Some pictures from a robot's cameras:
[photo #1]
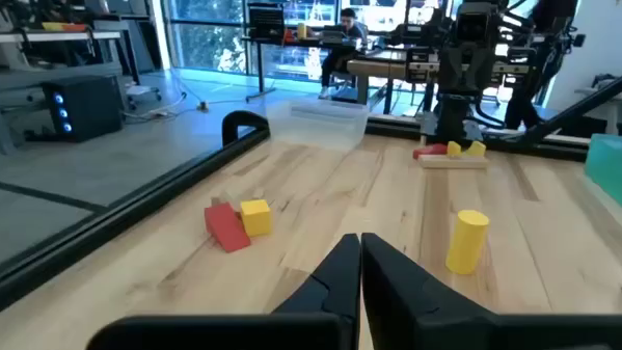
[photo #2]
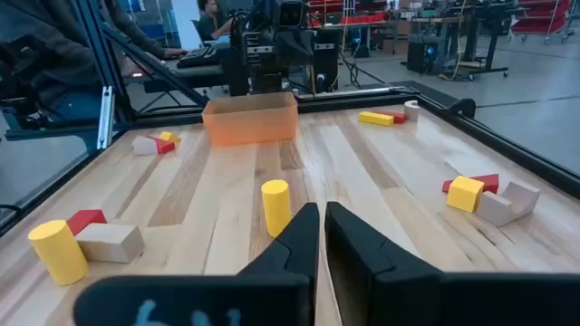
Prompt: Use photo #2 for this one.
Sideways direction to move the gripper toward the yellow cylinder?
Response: Left.

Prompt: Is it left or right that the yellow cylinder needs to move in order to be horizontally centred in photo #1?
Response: Left.

